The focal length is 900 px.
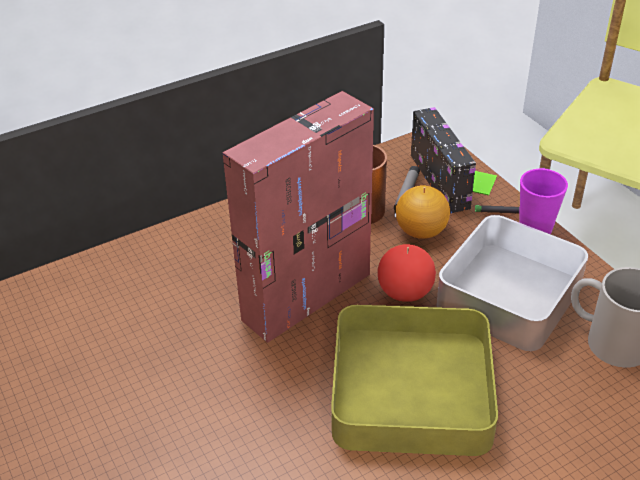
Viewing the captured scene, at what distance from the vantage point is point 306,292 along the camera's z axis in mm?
1235

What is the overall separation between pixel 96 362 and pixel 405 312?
420 mm

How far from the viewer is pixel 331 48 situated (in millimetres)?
1649

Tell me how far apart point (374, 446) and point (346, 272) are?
0.28 meters

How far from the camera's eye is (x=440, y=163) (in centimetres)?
141.6

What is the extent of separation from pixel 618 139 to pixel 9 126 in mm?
2094

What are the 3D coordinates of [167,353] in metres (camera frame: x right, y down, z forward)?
(-0.206, 0.153, 1.220)

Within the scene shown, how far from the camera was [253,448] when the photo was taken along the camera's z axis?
3.613 feet

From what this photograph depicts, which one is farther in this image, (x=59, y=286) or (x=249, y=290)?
(x=59, y=286)

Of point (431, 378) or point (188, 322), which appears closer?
point (431, 378)

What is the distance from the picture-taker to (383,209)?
4.654 feet

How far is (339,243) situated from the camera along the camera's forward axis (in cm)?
123.2

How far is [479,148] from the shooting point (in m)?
3.07

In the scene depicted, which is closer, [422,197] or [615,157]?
[422,197]

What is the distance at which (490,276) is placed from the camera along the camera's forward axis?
4.318 feet

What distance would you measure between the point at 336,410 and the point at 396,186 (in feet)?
1.55

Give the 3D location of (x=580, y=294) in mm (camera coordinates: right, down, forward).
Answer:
(372, 78, 1289)
